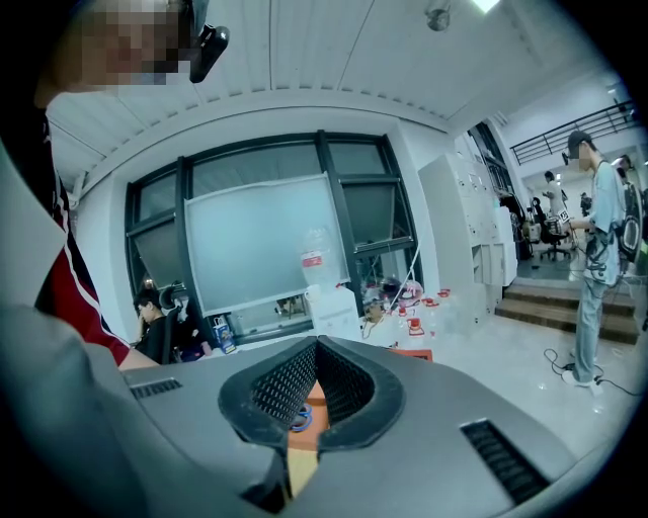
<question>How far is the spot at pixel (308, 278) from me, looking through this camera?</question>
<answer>1.04 m.</answer>
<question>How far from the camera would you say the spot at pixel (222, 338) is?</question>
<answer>1.19 m.</answer>
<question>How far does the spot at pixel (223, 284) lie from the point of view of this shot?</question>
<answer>1.36 m.</answer>
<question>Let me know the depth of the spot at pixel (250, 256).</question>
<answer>1.41 m.</answer>
